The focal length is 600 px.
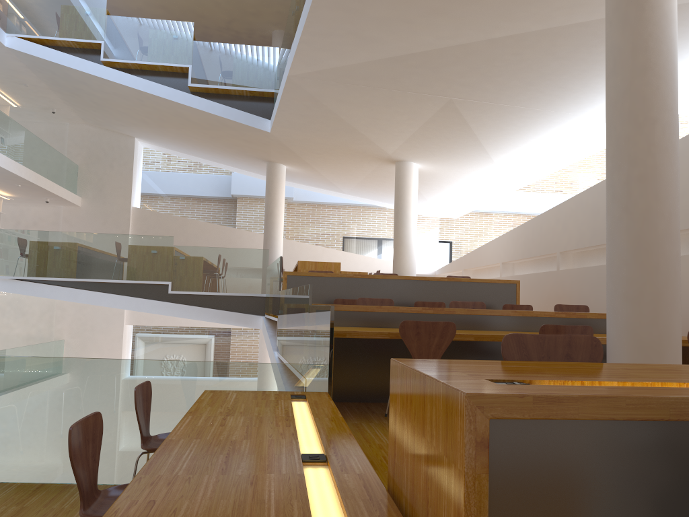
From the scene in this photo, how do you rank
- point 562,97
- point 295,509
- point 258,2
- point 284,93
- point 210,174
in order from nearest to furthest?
1. point 295,509
2. point 562,97
3. point 284,93
4. point 258,2
5. point 210,174

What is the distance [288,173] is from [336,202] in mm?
1787

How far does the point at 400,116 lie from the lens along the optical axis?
8.33 m

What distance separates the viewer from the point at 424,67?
658 centimetres

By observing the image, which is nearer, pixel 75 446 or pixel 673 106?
pixel 75 446

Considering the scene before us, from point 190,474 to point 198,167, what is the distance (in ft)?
45.0

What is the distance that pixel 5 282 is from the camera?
9.72 m

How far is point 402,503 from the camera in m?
1.66

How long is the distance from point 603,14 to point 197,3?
31.5 feet

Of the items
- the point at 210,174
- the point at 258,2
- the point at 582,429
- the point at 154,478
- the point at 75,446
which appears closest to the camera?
the point at 582,429

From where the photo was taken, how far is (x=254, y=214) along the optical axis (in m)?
15.0

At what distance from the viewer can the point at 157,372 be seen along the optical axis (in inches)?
147

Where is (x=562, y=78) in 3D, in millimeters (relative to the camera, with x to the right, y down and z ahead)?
(2374, -1957, 6487)

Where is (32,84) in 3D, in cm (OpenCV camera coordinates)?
(-615, -343, 1176)

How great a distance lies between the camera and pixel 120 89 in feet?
34.6

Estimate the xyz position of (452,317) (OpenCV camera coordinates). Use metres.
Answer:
(0.91, 0.50, 5.03)

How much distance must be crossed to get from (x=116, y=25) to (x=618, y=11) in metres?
8.88

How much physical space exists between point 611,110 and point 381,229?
37.6 ft

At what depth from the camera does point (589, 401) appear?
3.89 ft

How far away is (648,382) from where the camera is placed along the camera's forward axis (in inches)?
57.3

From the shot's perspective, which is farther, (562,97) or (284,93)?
(284,93)

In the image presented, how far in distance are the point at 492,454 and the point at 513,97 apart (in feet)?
21.9

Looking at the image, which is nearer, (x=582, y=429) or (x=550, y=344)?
(x=582, y=429)
